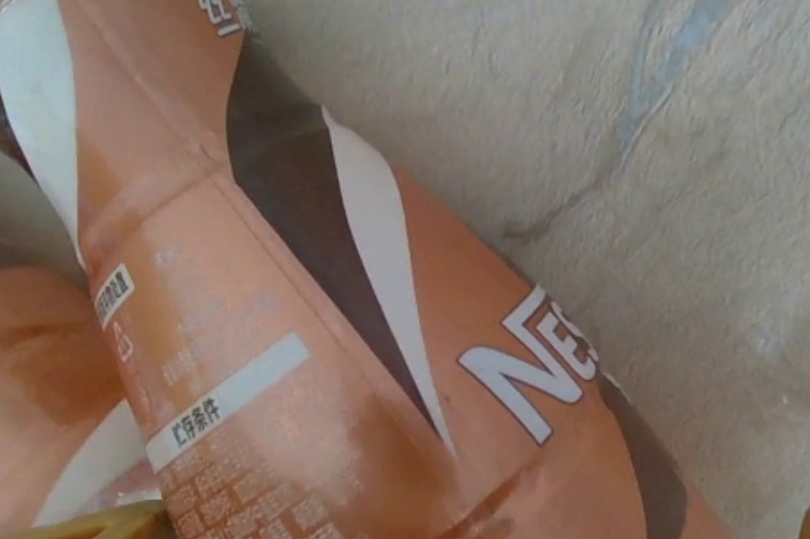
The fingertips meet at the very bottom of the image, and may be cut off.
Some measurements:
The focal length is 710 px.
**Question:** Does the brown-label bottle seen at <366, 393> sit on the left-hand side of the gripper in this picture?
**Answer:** Yes

